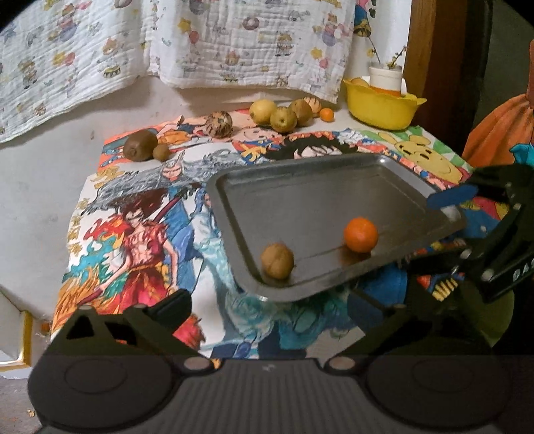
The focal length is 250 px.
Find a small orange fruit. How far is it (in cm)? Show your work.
Location: (360, 234)
Edges: (346, 225), (375, 246)
Size in the image = sqrt((375 - 346)^2 + (246 - 225)^2) = 36 px
Actual size: about 3.3 cm
Distance from the camera = focal length * actual size / size in the image = 250 * 3.3 / 36 = 22.9 cm
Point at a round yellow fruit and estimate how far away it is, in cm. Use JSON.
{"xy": [262, 109], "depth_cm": 45.4}
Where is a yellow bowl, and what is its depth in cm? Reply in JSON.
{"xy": [380, 110], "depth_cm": 47.2}
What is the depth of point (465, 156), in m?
0.617
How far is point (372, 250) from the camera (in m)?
0.234
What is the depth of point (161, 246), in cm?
23.0
